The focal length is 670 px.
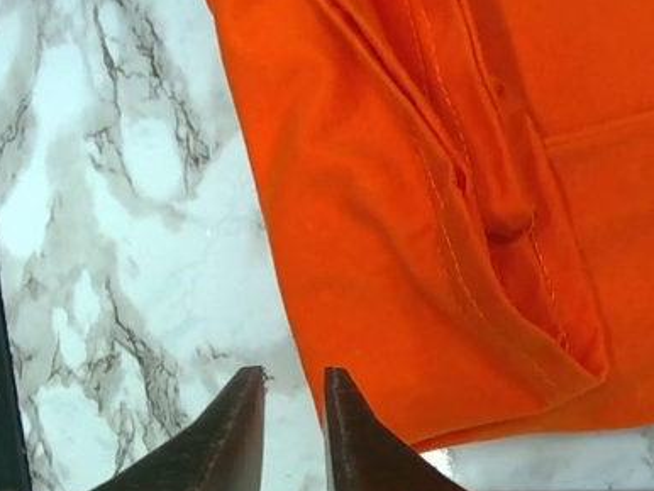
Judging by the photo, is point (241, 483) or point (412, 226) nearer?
point (241, 483)

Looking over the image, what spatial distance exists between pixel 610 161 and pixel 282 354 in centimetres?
12.6

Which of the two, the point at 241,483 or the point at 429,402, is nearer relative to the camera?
the point at 241,483

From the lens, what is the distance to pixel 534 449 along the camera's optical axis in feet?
0.676

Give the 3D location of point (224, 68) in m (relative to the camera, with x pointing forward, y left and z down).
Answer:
(0.234, 0.035, -0.061)

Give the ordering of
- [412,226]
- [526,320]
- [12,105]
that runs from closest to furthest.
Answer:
[526,320]
[412,226]
[12,105]

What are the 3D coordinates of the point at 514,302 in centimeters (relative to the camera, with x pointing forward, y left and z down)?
(19.0, -5.3, 1.6)

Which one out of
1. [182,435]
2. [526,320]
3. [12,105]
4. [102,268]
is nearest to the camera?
[182,435]

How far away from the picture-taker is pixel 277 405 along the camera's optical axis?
0.791ft

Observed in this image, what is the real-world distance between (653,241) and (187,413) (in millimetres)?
175

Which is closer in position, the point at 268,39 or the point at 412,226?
the point at 412,226

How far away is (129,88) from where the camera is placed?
0.889ft

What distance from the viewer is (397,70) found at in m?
0.188

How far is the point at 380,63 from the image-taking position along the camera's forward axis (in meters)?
0.193

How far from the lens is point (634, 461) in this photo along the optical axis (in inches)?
7.67

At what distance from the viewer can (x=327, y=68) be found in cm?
21.5

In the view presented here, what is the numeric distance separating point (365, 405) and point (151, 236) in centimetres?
17.0

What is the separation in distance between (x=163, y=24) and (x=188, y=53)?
1.7 centimetres

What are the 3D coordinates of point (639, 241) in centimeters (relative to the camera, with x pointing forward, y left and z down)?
(18.8, -8.8, -0.1)

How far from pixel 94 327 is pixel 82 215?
4.7cm

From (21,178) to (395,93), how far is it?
7.31 inches

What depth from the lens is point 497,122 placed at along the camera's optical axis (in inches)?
7.37

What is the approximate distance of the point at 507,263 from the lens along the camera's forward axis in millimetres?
191
